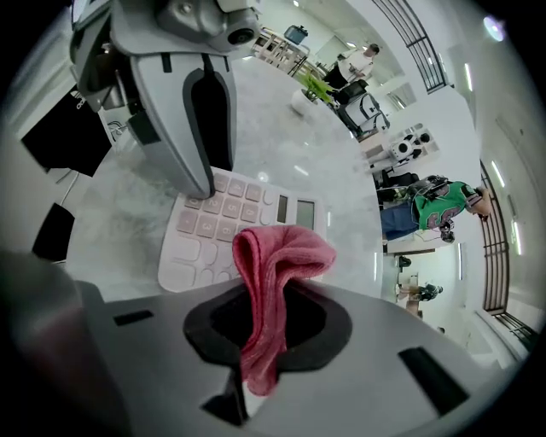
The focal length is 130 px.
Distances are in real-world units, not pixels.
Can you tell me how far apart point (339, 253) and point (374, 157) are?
3.23 m

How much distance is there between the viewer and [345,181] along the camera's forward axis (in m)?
0.29

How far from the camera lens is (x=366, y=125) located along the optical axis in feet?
8.51

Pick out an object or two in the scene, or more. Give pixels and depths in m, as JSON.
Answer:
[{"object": "counter", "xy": [287, 140], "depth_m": 0.206}, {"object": "calculator", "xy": [209, 228], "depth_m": 0.103}, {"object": "folded red cloth", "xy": [278, 256], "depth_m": 0.083}]

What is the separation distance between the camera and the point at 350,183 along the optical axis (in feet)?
1.00

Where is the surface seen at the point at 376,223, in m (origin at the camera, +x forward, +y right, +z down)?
(0.378, 0.366, 0.035)

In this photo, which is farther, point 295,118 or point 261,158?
point 295,118

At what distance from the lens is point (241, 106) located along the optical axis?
169 mm

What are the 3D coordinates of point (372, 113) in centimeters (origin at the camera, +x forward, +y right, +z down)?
(222.2, 249.4, -247.7)

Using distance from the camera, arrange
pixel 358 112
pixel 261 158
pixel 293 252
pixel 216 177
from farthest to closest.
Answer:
pixel 358 112, pixel 261 158, pixel 216 177, pixel 293 252

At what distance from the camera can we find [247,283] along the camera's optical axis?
74mm

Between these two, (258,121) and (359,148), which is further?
(359,148)

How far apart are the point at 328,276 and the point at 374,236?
0.28 metres

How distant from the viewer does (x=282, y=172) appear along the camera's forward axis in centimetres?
18.3

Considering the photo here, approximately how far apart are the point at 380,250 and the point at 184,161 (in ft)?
1.79

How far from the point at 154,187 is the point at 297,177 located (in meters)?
0.18

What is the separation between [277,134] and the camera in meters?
0.20

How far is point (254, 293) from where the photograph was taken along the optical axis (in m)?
0.07
